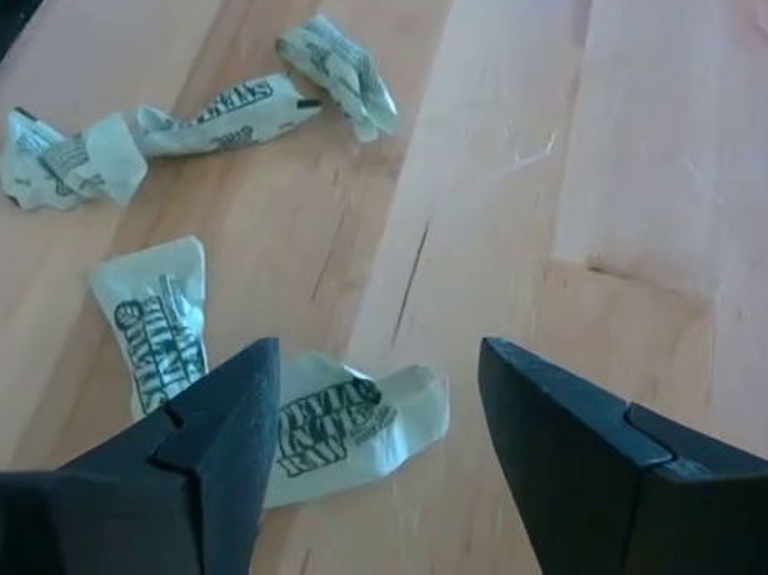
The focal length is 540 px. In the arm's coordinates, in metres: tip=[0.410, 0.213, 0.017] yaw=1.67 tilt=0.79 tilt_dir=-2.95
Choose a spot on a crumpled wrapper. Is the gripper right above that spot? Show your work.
Crumpled wrapper: pixel (343, 425)
Where the gripper would land: (393, 392)
Error right in the image ≈ -0.012 m
Error up in the image ≈ -0.009 m
Image right, in the arm's axes = (cos(yaw), sin(yaw)) = (cos(1.67), sin(1.67)) = (-0.099, 0.995)
Image up, in the arm's axes = (-sin(yaw), cos(yaw)) = (-0.995, -0.099)
Move = error right × image right + error up × image up = -0.012 × (-0.099, 0.995) + (-0.009) × (-0.995, -0.099) = (0.010, -0.011) m
Target = tip + move = (0.410, 0.213) + (0.010, -0.011) = (0.420, 0.202) m
Length of the move = √(0.010² + (-0.011)²) = 0.015 m
Lined up (within 0.02 m)? 0.015 < 0.02, so yes
